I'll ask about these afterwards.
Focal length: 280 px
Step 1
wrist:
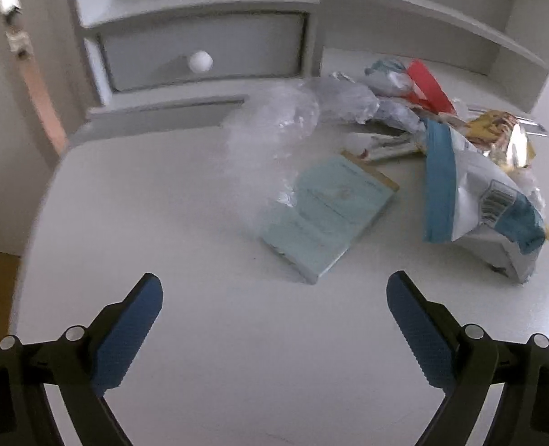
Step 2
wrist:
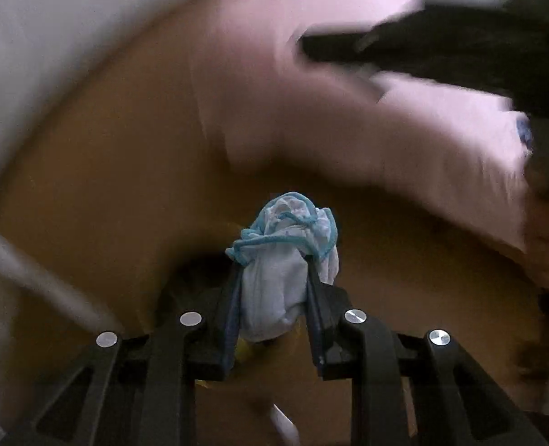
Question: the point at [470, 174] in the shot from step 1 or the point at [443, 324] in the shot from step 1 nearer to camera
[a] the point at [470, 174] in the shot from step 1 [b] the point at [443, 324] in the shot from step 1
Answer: b

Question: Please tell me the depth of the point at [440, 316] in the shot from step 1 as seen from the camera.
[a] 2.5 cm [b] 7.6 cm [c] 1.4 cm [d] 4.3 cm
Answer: b

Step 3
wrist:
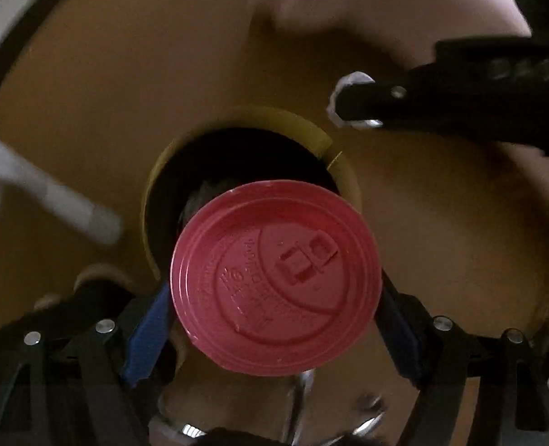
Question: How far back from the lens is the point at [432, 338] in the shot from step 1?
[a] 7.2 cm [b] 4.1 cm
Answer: a

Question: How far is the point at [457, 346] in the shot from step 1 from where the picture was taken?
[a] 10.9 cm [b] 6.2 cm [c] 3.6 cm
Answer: b

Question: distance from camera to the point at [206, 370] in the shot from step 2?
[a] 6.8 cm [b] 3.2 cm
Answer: a

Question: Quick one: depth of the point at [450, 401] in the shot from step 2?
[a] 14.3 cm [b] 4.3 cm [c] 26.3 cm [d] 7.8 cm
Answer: b

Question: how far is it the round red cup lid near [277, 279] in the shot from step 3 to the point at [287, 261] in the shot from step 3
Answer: 0.8 cm.

